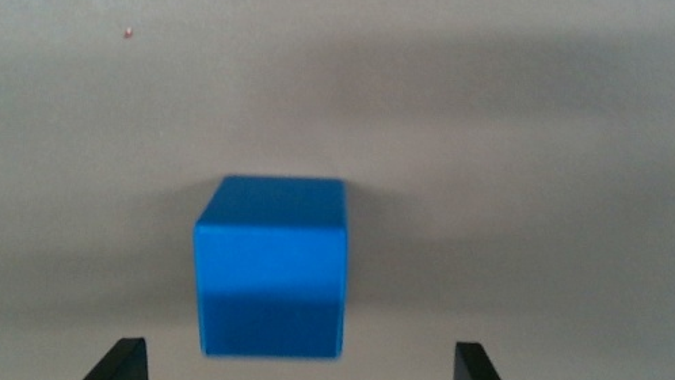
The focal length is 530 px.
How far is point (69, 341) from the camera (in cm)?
22.8
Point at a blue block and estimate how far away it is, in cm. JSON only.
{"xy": [270, 235], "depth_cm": 16.4}
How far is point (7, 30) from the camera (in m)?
0.189
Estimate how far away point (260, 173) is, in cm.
20.7
